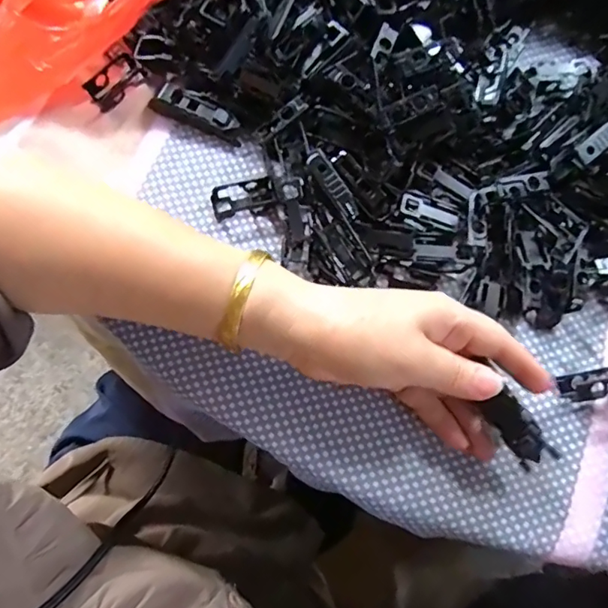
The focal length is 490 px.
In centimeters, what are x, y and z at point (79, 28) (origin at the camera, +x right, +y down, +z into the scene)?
(-13.8, -16.9, 30.0)

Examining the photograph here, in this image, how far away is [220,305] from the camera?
236mm

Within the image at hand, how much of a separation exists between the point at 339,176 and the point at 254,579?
348mm

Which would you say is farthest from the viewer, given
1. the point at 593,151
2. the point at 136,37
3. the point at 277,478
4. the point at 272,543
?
the point at 277,478

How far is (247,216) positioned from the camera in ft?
1.005

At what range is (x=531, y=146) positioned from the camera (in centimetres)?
30.7

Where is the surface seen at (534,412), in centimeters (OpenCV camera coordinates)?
(13.5, 6.4, 28.5)

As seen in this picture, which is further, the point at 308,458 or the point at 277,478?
the point at 277,478

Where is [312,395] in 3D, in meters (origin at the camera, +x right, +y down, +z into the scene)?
(0.005, 0.053, 0.278)

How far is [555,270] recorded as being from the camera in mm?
285

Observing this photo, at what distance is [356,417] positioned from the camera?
0.276 meters

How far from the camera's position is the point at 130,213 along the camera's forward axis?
24.5 centimetres

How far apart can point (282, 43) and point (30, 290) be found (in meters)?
0.209

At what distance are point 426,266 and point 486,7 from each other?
0.590 feet

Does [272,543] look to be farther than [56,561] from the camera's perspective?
Yes

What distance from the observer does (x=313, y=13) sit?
1.004 feet

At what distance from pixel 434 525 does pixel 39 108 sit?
1.164 ft

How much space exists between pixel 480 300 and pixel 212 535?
318 millimetres

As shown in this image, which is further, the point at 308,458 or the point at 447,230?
the point at 447,230

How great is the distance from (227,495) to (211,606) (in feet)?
0.678

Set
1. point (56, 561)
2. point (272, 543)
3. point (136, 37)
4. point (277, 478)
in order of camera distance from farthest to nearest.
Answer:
point (277, 478) → point (272, 543) → point (136, 37) → point (56, 561)

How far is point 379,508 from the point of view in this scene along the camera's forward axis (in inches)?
10.47

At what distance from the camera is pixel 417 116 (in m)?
0.294
